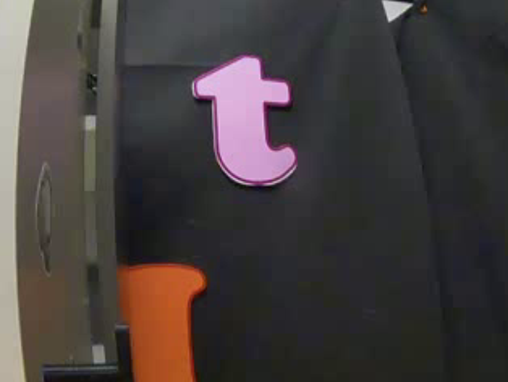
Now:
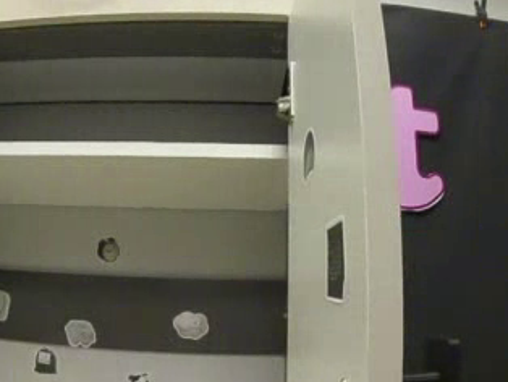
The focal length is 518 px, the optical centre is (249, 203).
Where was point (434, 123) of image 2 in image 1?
[285, 94]
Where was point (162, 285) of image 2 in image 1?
out of view
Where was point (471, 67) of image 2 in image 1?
[328, 36]
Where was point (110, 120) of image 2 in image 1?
out of view
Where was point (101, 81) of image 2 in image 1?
out of view
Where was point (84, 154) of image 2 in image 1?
out of view
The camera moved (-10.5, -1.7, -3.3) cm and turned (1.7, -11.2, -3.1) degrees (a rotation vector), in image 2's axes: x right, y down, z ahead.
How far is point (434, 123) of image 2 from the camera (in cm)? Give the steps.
Same point in image 1: (285, 94)
Lens distortion: too large to triangulate
Depth ≈ 97.0 cm
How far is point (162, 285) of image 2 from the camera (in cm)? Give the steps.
Same point in image 1: out of view, so can't triangulate
Depth ≈ 72.4 cm
